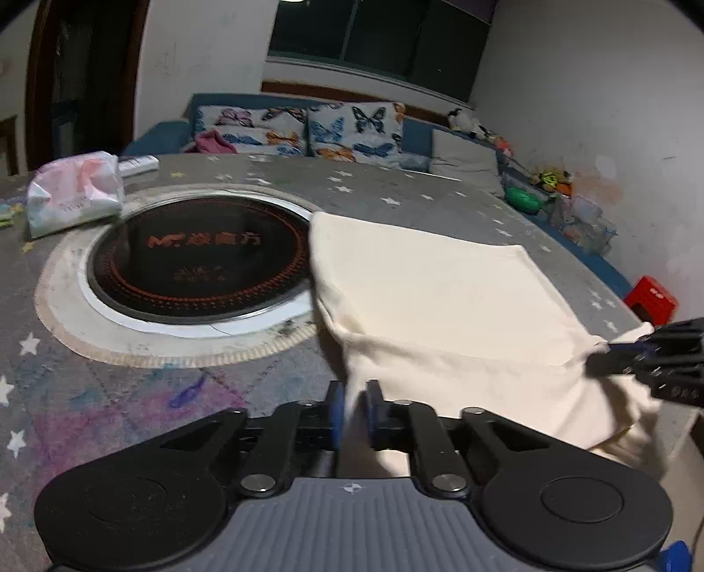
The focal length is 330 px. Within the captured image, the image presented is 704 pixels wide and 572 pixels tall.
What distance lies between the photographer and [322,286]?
246 mm

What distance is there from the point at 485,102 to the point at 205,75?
8.169ft

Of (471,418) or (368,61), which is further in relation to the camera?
(368,61)

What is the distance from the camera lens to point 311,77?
1948 millimetres

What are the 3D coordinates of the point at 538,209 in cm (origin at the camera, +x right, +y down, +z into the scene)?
(129.2, -70.2, 194.5)

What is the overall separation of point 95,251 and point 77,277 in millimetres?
43

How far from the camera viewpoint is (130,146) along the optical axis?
0.912 m

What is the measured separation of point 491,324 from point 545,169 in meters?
2.541

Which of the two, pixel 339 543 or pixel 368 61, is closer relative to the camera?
pixel 339 543

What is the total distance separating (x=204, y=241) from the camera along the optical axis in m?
0.281

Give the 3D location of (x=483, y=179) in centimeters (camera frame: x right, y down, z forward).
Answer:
(92.3, -92.8, 207.5)

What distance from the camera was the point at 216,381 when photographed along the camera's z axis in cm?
16.7

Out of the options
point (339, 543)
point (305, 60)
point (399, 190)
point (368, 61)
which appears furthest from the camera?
point (368, 61)

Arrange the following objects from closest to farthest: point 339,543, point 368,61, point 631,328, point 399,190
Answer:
point 339,543, point 631,328, point 399,190, point 368,61

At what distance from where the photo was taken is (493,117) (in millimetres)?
2456

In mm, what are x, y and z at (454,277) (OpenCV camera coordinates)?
(97, -31, 307)

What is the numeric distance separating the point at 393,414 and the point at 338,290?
150mm

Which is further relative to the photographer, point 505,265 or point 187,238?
point 505,265

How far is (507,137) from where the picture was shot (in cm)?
235.7

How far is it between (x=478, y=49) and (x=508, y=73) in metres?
0.508

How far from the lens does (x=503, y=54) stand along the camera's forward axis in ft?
6.949

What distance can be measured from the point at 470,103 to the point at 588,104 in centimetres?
137.2

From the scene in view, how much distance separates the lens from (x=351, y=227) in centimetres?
33.8
